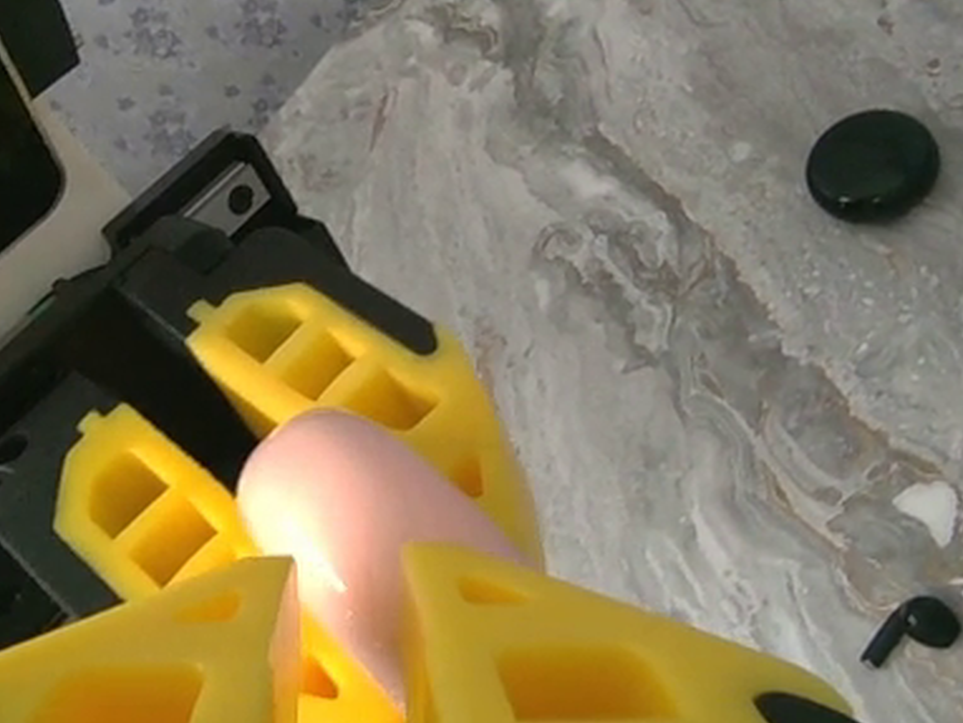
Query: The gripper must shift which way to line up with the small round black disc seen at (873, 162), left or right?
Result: Right
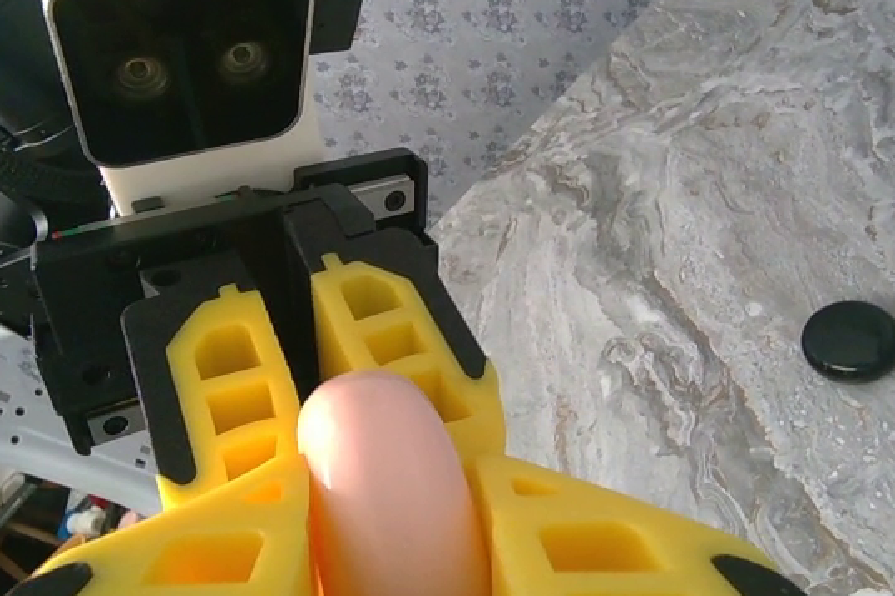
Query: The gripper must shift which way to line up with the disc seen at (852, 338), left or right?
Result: Right
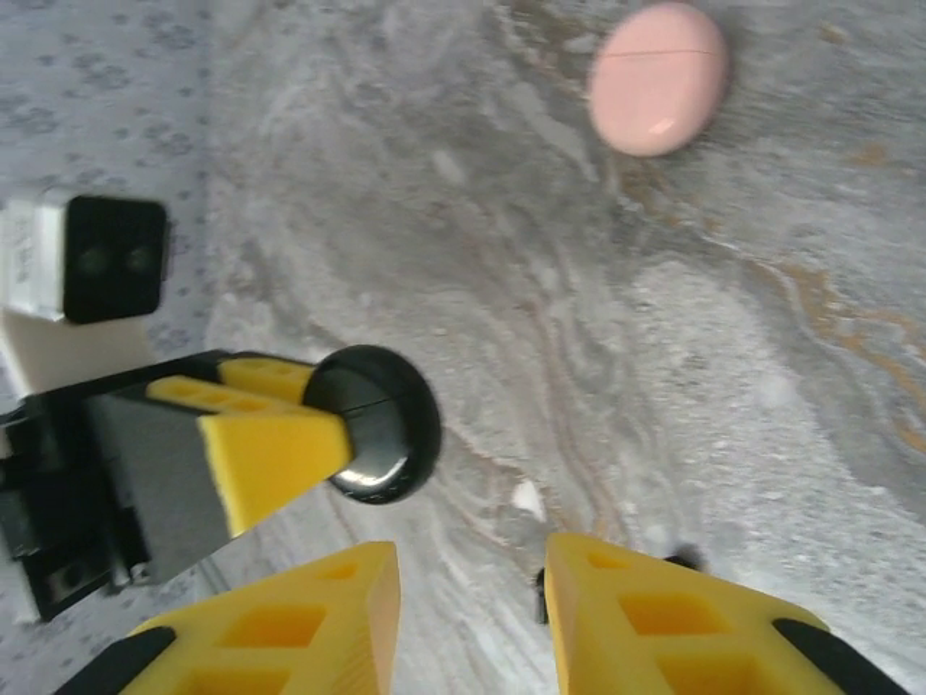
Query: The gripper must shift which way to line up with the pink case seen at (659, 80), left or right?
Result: Right
